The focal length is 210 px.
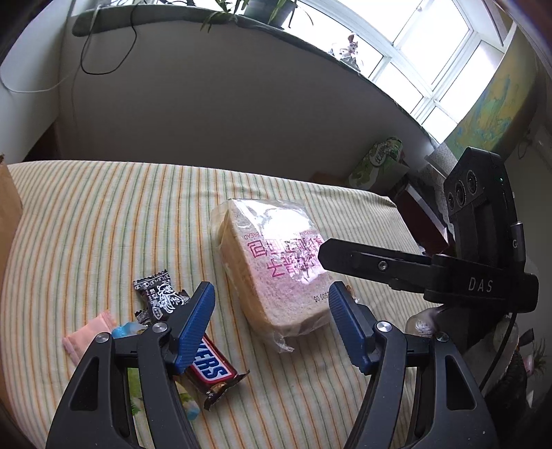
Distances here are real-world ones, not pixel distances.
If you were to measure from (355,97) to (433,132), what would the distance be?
163.3 cm

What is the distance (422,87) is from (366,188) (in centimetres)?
147.1

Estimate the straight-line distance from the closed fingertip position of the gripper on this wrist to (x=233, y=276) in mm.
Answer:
41

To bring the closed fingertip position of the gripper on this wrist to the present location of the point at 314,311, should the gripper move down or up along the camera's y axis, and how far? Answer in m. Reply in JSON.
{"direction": "down", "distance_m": 0.021}

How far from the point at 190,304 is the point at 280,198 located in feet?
0.578

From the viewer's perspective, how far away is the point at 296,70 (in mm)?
456

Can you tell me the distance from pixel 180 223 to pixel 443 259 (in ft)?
0.603

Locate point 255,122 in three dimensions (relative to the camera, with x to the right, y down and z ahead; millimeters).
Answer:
(-50, -315, 567)

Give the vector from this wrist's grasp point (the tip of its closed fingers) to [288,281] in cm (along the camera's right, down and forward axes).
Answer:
(1.1, -0.1, 0.9)

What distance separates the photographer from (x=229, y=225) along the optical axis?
0.158 metres

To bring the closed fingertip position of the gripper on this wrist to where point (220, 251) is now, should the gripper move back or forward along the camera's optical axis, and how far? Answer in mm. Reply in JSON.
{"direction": "forward", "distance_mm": 42}

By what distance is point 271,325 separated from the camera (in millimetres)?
124

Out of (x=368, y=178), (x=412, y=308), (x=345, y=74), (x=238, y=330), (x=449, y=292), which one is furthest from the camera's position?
(x=368, y=178)

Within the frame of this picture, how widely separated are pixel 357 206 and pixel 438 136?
2031 mm

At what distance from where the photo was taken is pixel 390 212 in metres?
0.358

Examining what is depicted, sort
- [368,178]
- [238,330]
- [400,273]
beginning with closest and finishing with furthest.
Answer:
[400,273], [238,330], [368,178]

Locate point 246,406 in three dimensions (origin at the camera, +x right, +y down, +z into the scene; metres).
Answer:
(-0.018, 0.120, 0.107)

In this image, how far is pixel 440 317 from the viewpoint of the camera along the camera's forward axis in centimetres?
10.3

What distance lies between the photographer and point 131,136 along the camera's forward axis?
1.539 feet

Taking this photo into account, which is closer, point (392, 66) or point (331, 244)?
point (331, 244)

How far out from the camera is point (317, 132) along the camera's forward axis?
648 millimetres

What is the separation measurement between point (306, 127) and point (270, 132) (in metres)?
0.120

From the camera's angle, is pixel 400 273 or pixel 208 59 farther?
pixel 208 59

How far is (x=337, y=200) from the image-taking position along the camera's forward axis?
29.6 centimetres

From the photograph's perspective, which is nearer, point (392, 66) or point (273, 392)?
point (273, 392)

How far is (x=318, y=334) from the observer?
0.164 meters

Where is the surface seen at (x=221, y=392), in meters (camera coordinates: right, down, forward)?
(-0.030, 0.096, 0.096)
